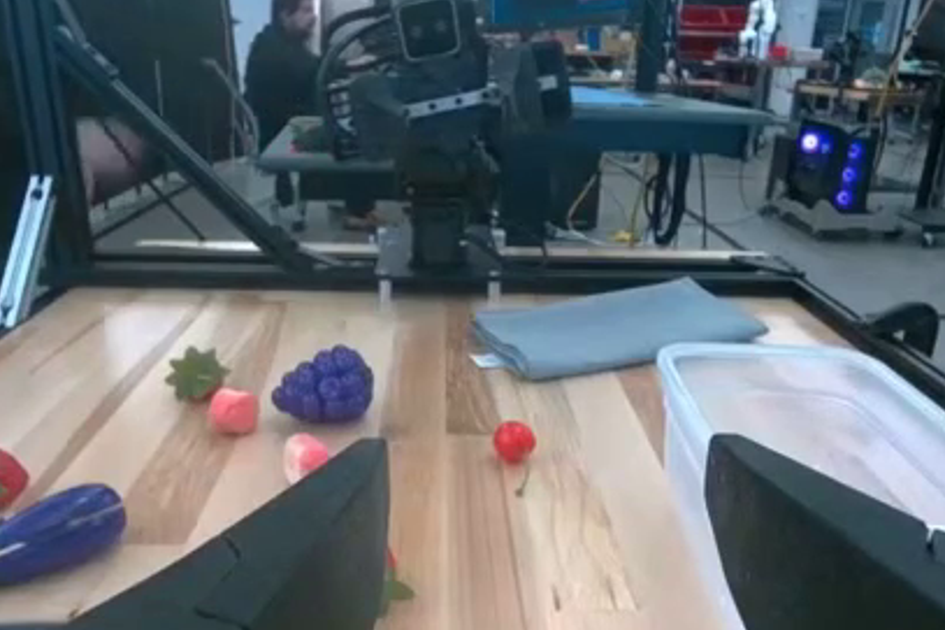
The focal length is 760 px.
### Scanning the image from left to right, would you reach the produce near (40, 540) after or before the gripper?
Before.

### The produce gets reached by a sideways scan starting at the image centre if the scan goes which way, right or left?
Left.

